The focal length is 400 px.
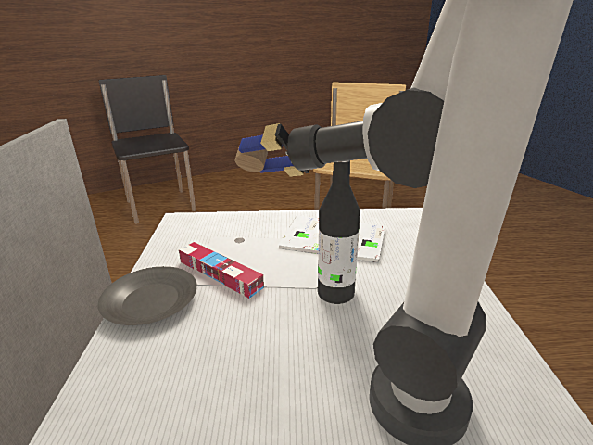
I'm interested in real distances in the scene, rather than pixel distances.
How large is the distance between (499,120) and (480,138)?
0.021 meters

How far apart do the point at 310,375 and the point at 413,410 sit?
0.546 ft

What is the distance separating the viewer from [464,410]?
531mm

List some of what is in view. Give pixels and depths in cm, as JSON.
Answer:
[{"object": "box", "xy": [222, 269], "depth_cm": 83.0}, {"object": "cylinder", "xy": [251, 159], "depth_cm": 58.4}, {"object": "bottle", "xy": [338, 238], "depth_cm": 71.3}, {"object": "plate", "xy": [147, 296], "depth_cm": 80.3}]

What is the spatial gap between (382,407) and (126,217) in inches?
98.79

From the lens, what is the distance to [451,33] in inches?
14.05

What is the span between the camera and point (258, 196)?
2.977m

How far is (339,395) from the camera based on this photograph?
23.42 inches

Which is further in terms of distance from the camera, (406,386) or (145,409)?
(145,409)

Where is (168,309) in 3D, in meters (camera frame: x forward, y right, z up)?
(0.767, -0.248, -0.168)

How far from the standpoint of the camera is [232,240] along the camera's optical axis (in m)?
1.000

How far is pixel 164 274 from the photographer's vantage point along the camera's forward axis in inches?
33.59

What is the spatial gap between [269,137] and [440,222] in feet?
0.827

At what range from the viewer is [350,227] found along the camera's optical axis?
70.7 cm

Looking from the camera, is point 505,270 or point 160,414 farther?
point 505,270

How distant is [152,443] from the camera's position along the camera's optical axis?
20.90 inches

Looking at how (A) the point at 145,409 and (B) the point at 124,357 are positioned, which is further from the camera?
(B) the point at 124,357

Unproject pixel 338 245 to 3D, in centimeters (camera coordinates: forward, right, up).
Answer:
(71.9, 7.6, -4.1)
